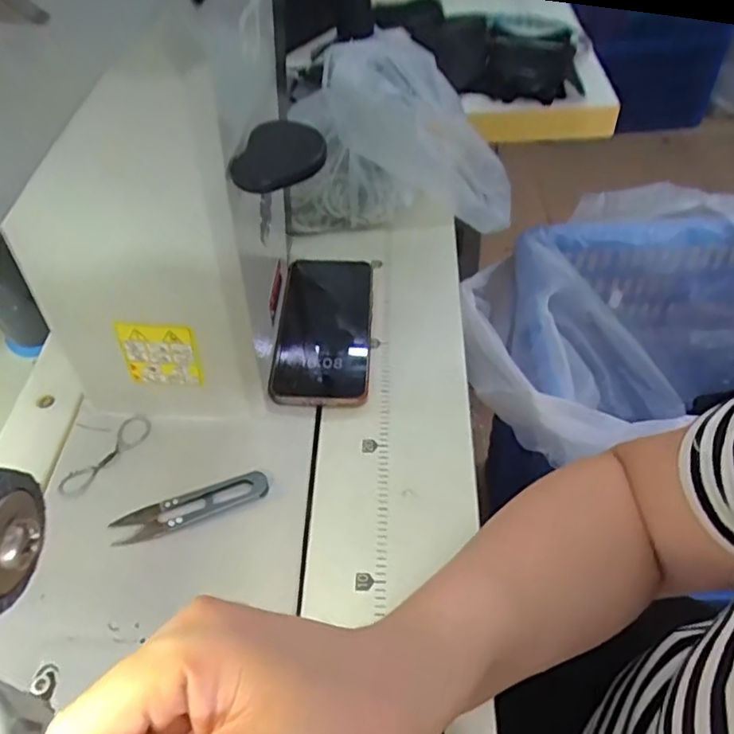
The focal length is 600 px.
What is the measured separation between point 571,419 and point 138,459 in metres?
0.390

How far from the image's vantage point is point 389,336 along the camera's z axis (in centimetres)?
50.4

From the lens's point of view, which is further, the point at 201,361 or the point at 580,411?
the point at 580,411

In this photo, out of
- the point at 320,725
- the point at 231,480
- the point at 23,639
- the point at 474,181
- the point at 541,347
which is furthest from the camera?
the point at 541,347

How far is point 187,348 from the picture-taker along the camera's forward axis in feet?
1.271

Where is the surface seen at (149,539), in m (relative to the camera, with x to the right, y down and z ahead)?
(-0.141, 0.111, 0.388)

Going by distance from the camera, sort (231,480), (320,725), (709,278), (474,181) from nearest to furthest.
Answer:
(320,725)
(231,480)
(474,181)
(709,278)

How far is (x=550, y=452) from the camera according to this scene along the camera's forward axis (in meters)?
0.599

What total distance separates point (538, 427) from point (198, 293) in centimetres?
37.7

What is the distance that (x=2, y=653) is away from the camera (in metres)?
0.341

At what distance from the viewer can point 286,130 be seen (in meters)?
0.318

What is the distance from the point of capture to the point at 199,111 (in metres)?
0.269

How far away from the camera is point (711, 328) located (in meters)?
0.925

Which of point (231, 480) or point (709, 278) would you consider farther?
point (709, 278)

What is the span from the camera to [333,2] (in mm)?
743

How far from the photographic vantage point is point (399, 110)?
48.1cm

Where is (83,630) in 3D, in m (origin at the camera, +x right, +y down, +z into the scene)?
(-0.167, 0.155, 0.353)

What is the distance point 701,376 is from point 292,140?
86.1 cm

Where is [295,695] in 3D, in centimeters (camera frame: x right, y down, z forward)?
(-2.1, 9.5, 17.4)

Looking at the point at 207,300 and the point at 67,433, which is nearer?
the point at 207,300

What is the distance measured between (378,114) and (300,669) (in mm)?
432

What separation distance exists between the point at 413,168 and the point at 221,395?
28.1 centimetres

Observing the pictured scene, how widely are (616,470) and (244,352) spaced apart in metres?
0.240
